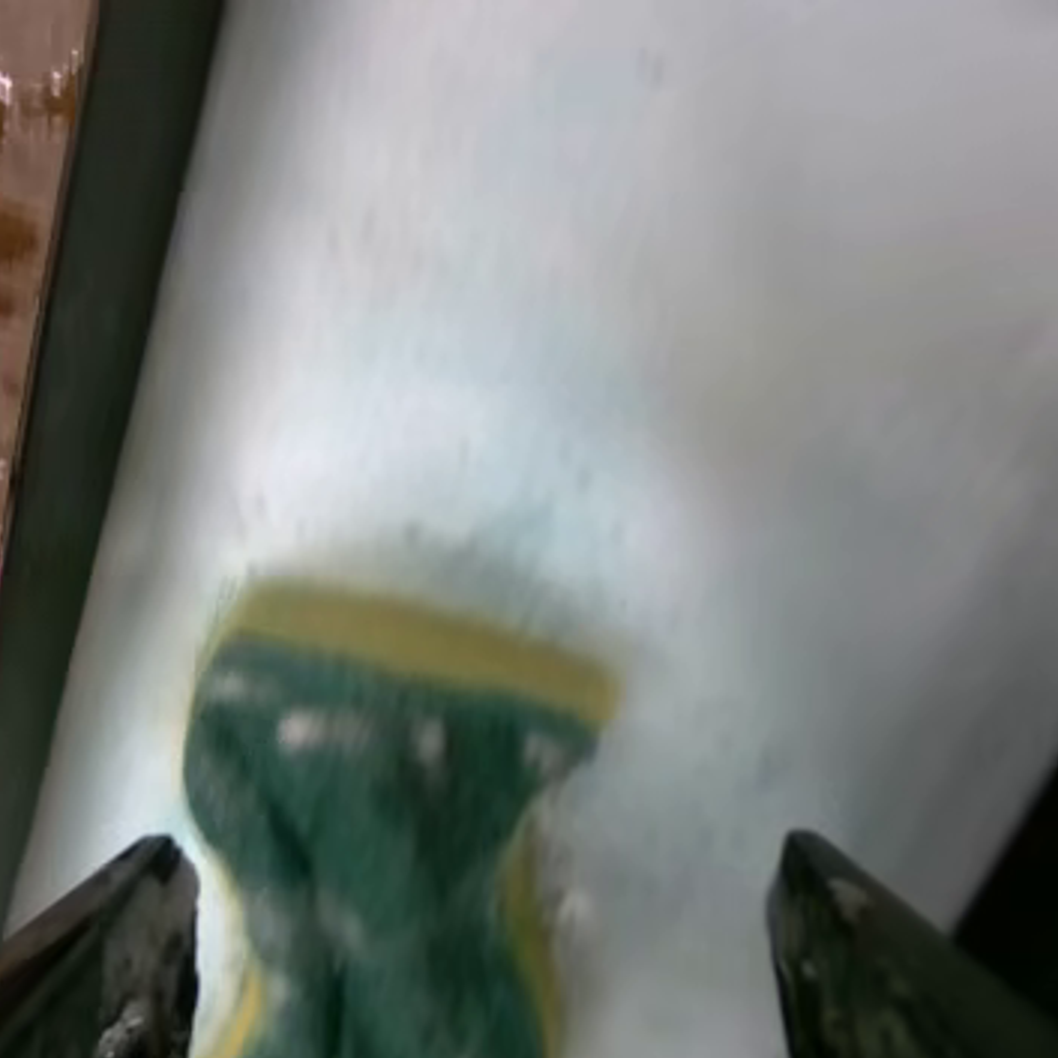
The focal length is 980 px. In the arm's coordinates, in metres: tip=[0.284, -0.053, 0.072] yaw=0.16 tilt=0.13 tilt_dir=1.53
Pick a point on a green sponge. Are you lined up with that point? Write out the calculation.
Green sponge: pixel (394, 720)
Spot straight below the gripper: (468, 588)
Offset right in the image ≈ -0.011 m
Offset up in the image ≈ -0.006 m
Image right, in the arm's axes = (cos(yaw), sin(yaw)) = (cos(0.16), sin(0.16)) = (0.987, 0.159)
Image up, in the arm's axes = (-sin(yaw), cos(yaw)) = (-0.159, 0.987)
Move = offset right × image right + offset up × image up = -0.011 × (0.987, 0.159) + (-0.006) × (-0.159, 0.987) = (-0.010, -0.008) m
Target = tip + move = (0.284, -0.053) + (-0.010, -0.008) = (0.274, -0.061) m
Length of the move = √((-0.010)² + (-0.008)²) = 0.013 m
Lined up (within 0.02 m)? 0.013 < 0.02, so yes
